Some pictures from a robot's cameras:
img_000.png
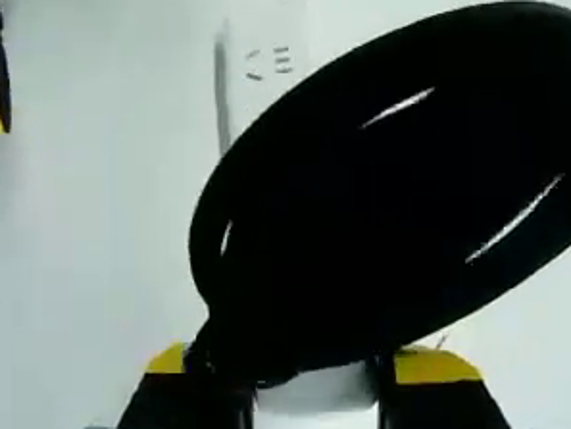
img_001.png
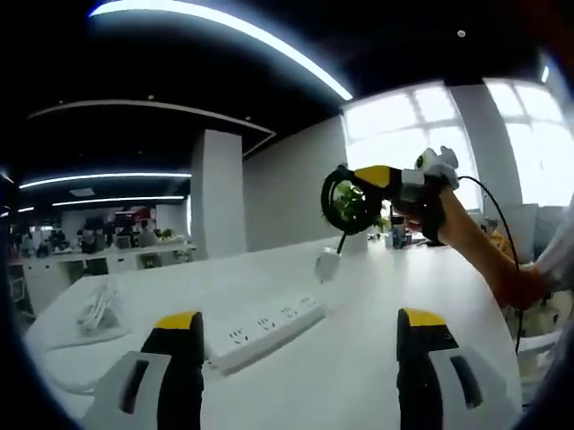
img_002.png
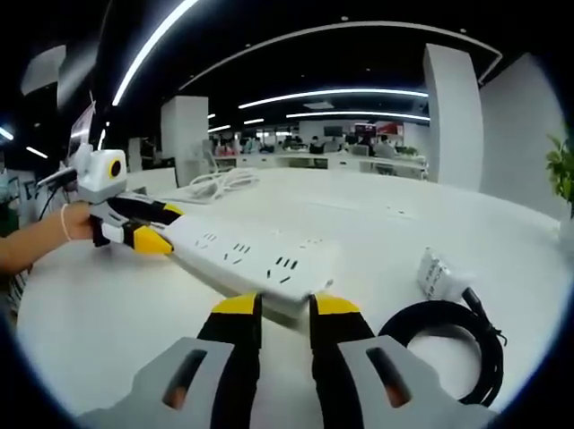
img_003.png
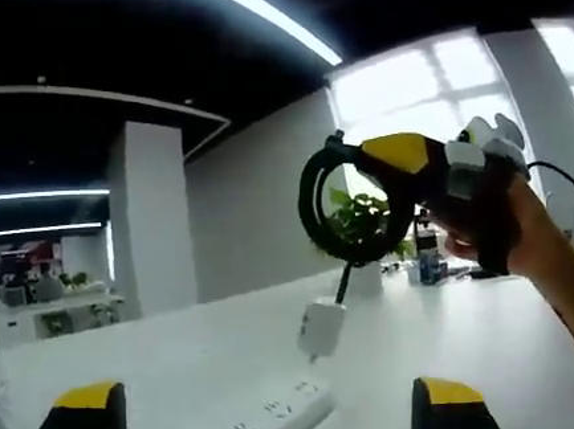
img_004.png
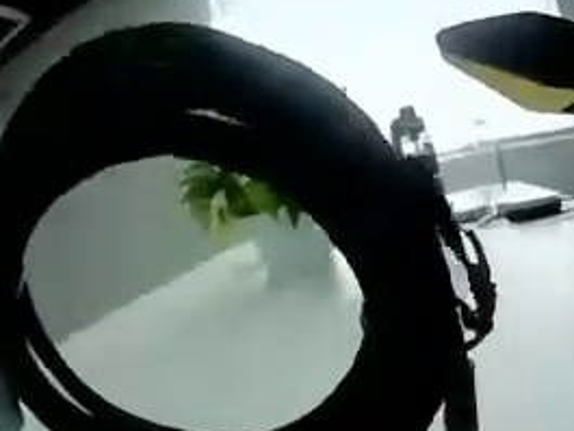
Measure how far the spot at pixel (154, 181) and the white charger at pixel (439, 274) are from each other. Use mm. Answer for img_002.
2266 millimetres.

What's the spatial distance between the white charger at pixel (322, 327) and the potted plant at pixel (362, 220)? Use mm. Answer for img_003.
758 millimetres.

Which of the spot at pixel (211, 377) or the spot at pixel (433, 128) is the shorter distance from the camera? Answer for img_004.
The spot at pixel (211, 377).

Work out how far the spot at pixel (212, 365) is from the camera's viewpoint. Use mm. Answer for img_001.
162 millimetres.

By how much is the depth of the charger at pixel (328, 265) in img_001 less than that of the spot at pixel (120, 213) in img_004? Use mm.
2282 millimetres.

